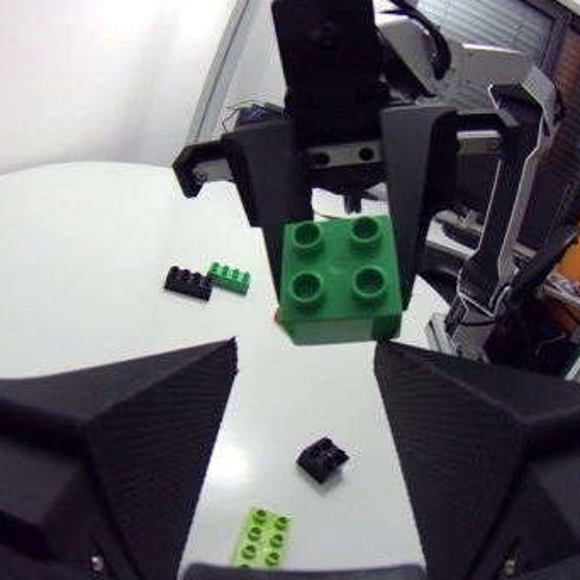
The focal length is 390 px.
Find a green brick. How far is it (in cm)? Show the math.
Location: (340, 282)
Edges: (334, 219), (344, 341)
Span in the image = √((344 − 334)² + (341 − 219)²) = 122 px
True span ≈ 3.4 cm
Distance = focal length × true span ÷ span in the image = 390 × 3.4 ÷ 122 = 10.9 cm
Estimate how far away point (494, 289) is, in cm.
51.9
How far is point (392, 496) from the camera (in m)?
0.289
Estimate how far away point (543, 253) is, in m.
1.187
